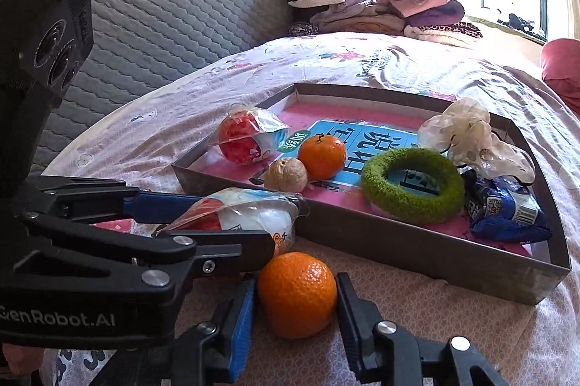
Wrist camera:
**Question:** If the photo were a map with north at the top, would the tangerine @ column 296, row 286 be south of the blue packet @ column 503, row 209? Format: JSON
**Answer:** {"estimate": "yes"}

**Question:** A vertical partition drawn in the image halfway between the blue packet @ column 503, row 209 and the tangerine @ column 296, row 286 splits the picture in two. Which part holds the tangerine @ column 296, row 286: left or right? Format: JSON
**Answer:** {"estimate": "left"}

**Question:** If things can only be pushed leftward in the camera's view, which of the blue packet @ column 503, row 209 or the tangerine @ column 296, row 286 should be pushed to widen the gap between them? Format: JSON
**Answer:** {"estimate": "the tangerine"}

